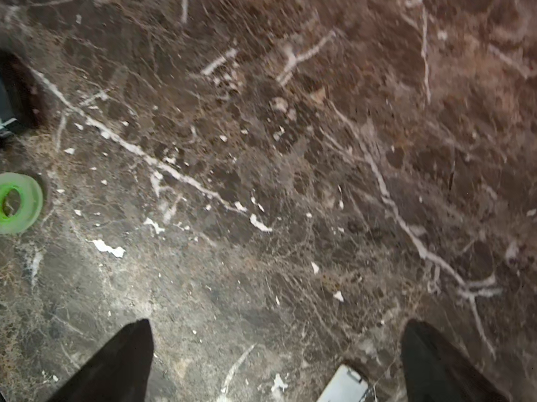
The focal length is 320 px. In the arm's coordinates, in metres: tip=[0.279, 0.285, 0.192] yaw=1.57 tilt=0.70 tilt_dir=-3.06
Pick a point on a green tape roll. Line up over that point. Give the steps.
Green tape roll: pixel (5, 183)
Going straight down, the gripper lands at: (287, 274)
Gap right in the image ≈ -0.250 m
Gap up in the image ≈ 0.075 m
Image right, in the arm's axes = (cos(yaw), sin(yaw)) = (cos(1.57), sin(1.57)) = (0.001, 1.000)
Image up, in the arm's axes = (-sin(yaw), cos(yaw)) = (-1.000, 0.001)
Move = gap right × image right + gap up × image up = -0.250 × (0.001, 1.000) + 0.075 × (-1.000, 0.001) = (-0.075, -0.250) m
Goal = tip + move = (0.279, 0.285) + (-0.075, -0.250) = (0.204, 0.035) m
Length of the move = √((-0.075)² + (-0.250)²) = 0.261 m
Lined up before the move (within 0.02 m)? 0.261 ≥ 0.02, so no
